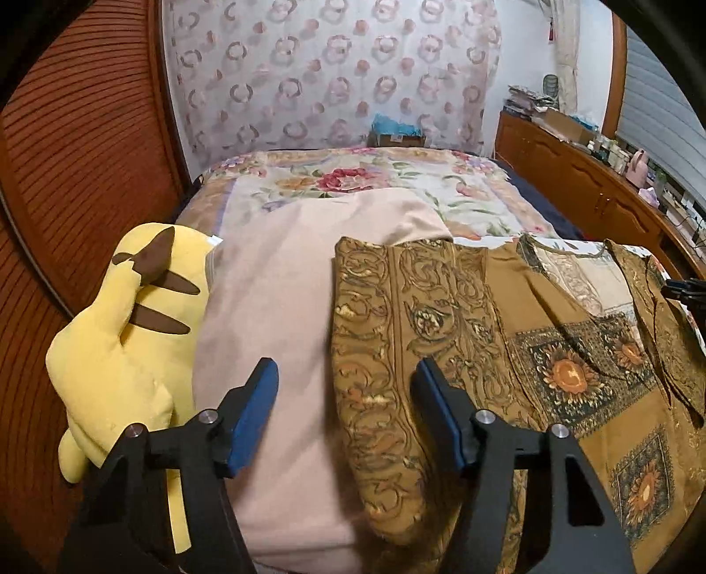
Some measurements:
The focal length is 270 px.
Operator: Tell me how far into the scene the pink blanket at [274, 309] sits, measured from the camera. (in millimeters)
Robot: 140 millimeters
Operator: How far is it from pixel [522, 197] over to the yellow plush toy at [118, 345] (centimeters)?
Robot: 129.1 centimeters
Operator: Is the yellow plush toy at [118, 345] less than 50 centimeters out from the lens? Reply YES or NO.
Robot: YES
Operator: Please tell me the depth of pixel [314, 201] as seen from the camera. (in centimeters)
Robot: 20.3 centimeters
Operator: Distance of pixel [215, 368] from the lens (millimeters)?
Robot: 125 millimeters
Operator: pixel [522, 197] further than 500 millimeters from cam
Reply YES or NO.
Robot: YES
